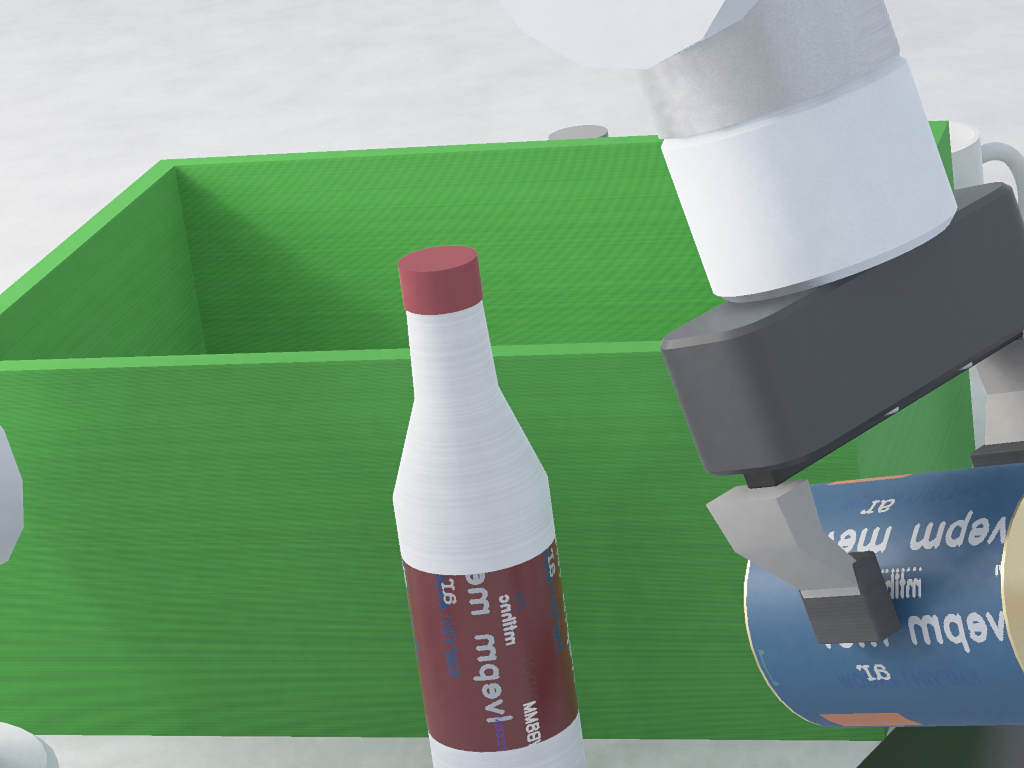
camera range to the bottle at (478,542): 1.16 m.
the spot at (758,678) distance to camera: 1.25 m.
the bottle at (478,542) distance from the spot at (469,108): 1.11 m.
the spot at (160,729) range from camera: 1.33 m.
